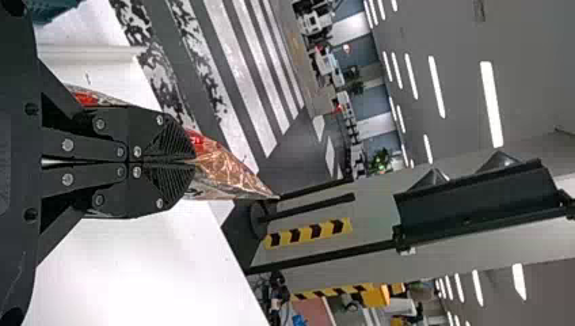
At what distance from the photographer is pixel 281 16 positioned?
6.35 meters

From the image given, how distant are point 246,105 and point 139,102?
8.674ft

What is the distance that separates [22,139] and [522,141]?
3328mm

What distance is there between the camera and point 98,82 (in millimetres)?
481

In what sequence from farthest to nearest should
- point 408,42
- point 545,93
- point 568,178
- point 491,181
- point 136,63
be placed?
1. point 408,42
2. point 545,93
3. point 568,178
4. point 491,181
5. point 136,63

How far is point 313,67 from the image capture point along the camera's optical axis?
8871 mm

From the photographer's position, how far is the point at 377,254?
97.07 inches

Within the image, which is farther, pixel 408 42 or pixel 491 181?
pixel 408 42

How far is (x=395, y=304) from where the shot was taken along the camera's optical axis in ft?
27.18

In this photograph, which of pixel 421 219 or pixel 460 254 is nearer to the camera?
pixel 421 219

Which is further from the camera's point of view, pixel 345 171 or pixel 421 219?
pixel 345 171

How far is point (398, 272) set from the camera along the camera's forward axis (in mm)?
2471

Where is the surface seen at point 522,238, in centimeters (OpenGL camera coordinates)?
(176.0, -57.5, -218.0)

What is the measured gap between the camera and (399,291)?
9.12 m

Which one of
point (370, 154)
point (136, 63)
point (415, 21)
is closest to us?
point (136, 63)

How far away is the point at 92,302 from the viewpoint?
0.38 meters

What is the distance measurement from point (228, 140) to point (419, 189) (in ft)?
5.22

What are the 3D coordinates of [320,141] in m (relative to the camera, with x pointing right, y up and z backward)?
(0.791, 0.471, -7.054)

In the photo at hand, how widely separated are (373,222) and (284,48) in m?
4.55

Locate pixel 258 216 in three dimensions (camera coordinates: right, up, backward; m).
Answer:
(-0.259, -0.487, -2.606)

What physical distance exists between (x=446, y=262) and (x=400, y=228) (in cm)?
107.3

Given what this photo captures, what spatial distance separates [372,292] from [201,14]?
4519 millimetres

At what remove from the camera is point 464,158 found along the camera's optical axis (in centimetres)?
270.2
